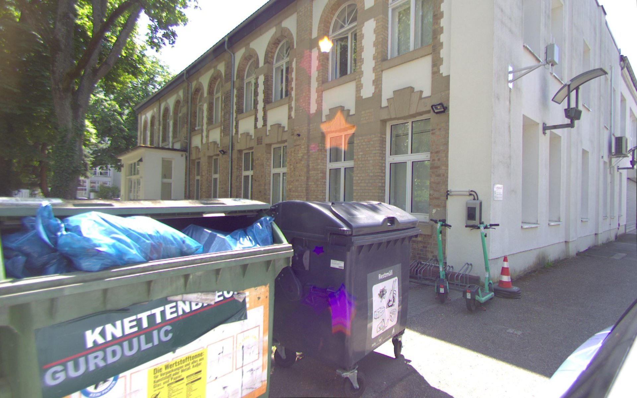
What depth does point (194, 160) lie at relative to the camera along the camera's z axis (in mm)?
17040

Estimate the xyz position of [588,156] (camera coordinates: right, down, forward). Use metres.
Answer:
(9.51, -1.28, 11.42)

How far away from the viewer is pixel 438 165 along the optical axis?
21.9ft

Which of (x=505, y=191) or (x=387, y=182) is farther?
(x=387, y=182)

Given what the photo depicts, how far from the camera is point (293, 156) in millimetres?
10323

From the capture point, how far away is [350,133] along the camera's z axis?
9.41m

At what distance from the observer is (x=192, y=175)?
1698 cm

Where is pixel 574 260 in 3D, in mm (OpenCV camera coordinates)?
(6903, 1675, 8728)

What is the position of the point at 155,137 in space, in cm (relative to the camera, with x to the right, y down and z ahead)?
(-1030, -359, 2133)

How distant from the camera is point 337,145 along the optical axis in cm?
993

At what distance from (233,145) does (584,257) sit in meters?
12.1

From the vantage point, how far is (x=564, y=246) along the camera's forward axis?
29.4 ft

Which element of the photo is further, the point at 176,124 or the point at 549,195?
the point at 176,124

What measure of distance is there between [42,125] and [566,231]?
56.7 feet

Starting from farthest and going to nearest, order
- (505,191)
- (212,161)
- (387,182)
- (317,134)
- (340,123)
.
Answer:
(212,161) > (317,134) > (340,123) > (387,182) > (505,191)

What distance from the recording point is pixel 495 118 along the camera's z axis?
582cm

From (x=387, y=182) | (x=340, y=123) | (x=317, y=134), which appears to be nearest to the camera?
(x=387, y=182)

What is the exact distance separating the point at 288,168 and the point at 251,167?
281cm

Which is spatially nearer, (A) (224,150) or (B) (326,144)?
(B) (326,144)

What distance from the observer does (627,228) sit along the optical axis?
61.7ft

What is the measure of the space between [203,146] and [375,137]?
10.3 metres

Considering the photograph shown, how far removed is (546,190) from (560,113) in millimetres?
2279

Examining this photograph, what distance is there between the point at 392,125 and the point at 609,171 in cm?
1232
